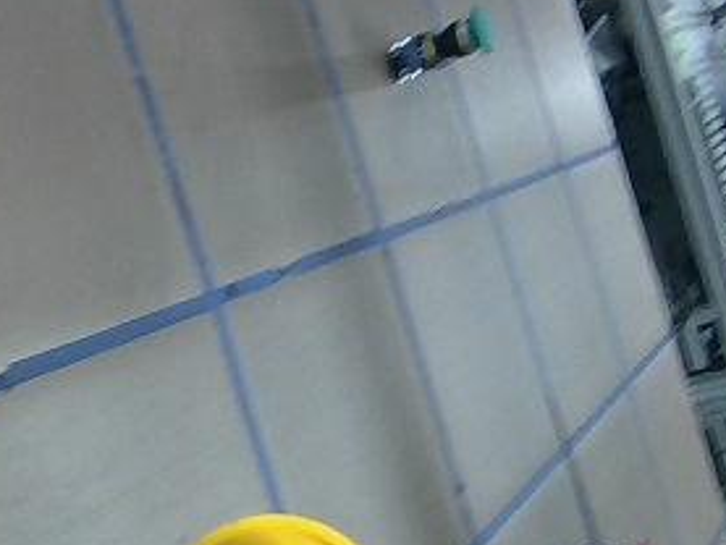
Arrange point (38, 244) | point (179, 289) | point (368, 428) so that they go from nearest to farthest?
point (38, 244) < point (179, 289) < point (368, 428)

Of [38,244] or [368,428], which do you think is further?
[368,428]

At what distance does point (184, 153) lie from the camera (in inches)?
27.64

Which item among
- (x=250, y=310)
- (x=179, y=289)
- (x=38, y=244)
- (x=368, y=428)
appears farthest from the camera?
(x=368, y=428)

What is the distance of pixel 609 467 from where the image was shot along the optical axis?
1.212 m

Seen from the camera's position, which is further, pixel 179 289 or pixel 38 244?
pixel 179 289

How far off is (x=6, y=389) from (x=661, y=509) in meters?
0.951

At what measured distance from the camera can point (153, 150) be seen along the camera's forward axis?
0.676 metres

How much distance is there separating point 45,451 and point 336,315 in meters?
0.302

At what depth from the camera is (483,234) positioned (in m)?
1.071

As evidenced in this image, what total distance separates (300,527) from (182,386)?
1.458 feet

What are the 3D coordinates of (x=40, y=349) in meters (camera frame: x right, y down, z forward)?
(-0.149, 0.036, 0.555)

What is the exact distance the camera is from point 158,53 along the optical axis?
0.705 metres

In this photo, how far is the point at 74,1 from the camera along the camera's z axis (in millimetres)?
646

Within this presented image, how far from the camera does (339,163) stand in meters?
0.867

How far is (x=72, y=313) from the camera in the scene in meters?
0.582

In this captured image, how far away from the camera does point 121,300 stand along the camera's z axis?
61.8cm

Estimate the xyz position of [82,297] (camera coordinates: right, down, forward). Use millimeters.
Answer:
(-137, 12, 591)

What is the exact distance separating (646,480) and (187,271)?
2.540 ft

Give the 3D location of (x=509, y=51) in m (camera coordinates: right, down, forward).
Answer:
(0.143, -0.219, 1.253)

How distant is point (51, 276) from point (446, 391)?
42.2 centimetres

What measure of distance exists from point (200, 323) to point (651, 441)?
0.809 m
